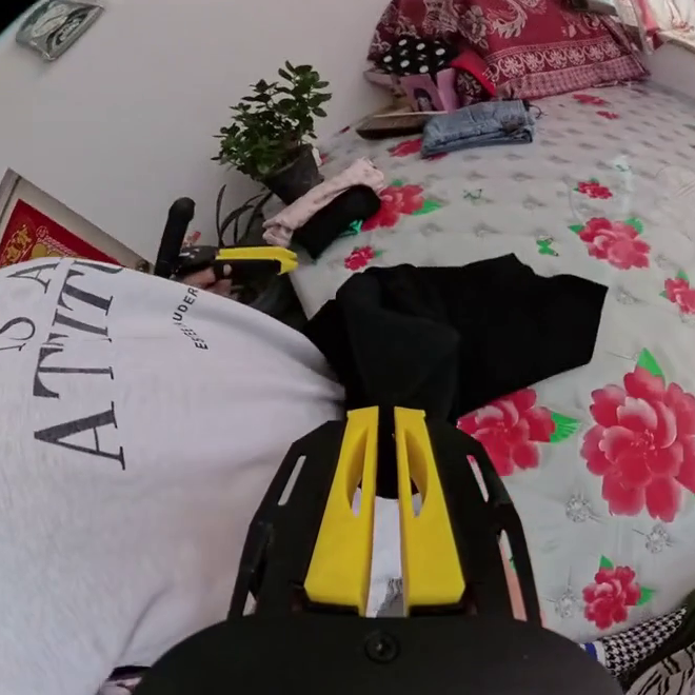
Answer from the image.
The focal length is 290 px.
Which is the more faraway one, the point at x=309, y=185 or the point at x=460, y=295? point at x=309, y=185
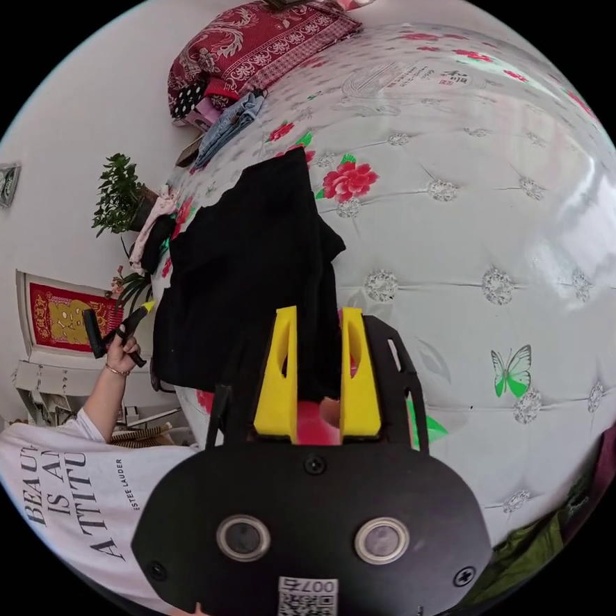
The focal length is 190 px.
Which is the more faraway one, the point at x=256, y=420 or the point at x=434, y=397? point at x=434, y=397
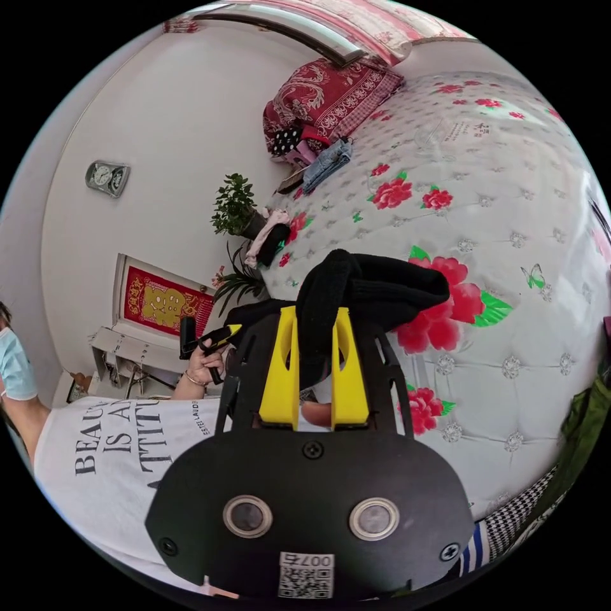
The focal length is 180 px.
Which is the more faraway one, the point at x=279, y=454 or the point at x=439, y=431? point at x=439, y=431
